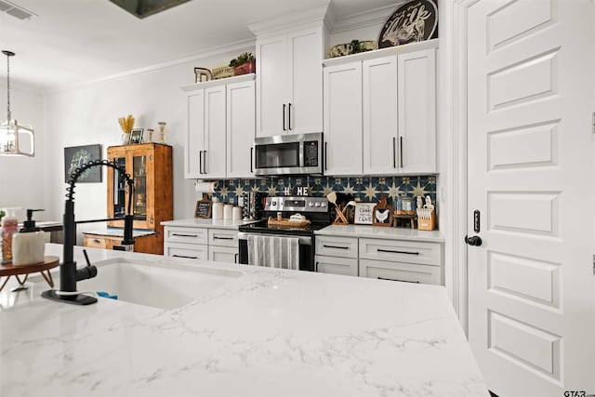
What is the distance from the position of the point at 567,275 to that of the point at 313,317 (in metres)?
1.36

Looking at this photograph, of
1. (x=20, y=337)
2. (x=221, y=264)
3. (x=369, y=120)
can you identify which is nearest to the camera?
(x=20, y=337)

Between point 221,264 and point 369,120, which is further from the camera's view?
point 369,120

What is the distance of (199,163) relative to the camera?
347cm

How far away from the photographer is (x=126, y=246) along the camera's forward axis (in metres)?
1.20

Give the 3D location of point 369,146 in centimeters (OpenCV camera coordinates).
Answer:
(62, -45, 268)

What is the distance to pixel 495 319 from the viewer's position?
1.78 meters

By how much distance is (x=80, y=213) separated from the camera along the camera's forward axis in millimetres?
4707

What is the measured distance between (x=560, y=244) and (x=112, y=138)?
16.7 ft

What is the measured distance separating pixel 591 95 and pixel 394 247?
1.37 m

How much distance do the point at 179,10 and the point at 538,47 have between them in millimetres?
2851

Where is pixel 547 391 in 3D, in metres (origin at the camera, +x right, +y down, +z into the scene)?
(1.22, 0.95, 1.52)

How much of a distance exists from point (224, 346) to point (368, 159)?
226 cm

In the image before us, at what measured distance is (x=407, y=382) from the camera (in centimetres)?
54

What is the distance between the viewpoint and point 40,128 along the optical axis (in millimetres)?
5090

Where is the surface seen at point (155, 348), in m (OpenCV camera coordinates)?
(-0.30, 0.31, 0.65)

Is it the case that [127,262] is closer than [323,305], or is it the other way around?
[323,305]

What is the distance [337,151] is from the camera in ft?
9.14

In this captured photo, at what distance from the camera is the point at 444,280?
85.3 inches

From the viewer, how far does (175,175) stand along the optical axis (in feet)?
13.2

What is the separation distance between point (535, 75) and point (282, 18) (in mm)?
2202

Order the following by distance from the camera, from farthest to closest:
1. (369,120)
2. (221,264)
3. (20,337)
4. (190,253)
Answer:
(190,253)
(369,120)
(221,264)
(20,337)
